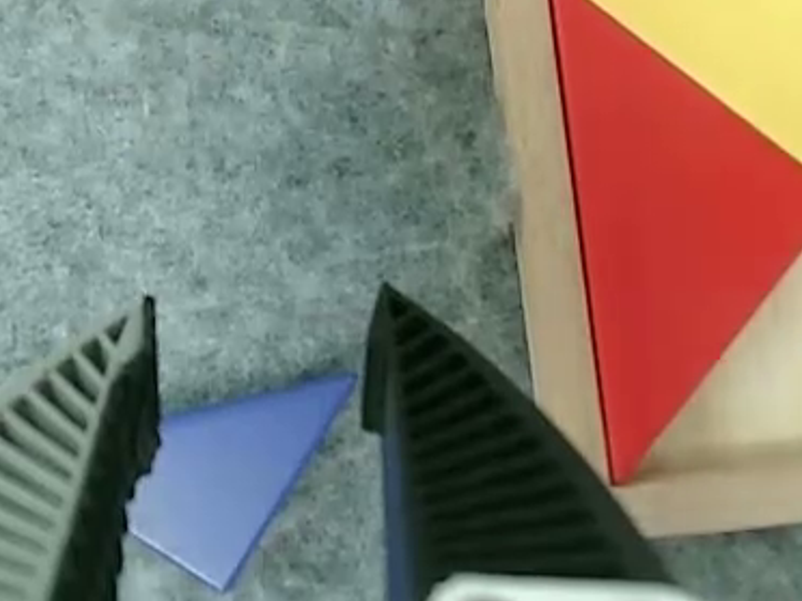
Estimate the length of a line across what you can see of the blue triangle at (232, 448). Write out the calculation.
Physical size ≈ 2.5 cm
Opposite edges: (173, 411), (292, 486)
Size in the image = √((292 − 173)² + (486 − 411)²) = 141 px
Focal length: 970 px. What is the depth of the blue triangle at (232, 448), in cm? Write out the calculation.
Distance from the camera = focal length × physical size / size in the image = 970 × 2.5 / 141 = 17.2 cm
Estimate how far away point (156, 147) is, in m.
0.185
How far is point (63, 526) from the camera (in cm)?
8.8
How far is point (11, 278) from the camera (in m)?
0.188
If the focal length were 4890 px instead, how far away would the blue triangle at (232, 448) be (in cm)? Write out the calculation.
Distance from the camera = focal length × physical size / size in the image = 4890 × 2.5 / 141 = 86.7 cm
